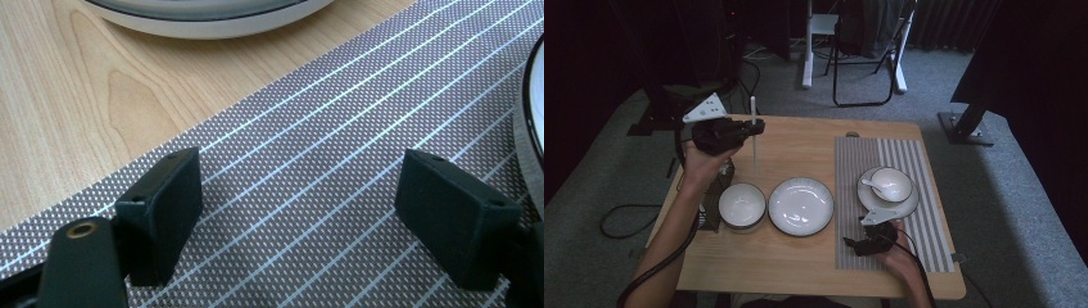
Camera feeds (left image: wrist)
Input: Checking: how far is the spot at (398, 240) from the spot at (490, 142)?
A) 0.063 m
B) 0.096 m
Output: A)
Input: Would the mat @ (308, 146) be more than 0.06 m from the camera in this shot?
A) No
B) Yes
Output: B)
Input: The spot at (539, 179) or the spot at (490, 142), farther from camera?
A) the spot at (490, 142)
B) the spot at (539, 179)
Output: A)
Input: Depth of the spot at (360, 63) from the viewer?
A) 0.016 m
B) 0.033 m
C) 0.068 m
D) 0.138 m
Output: D)
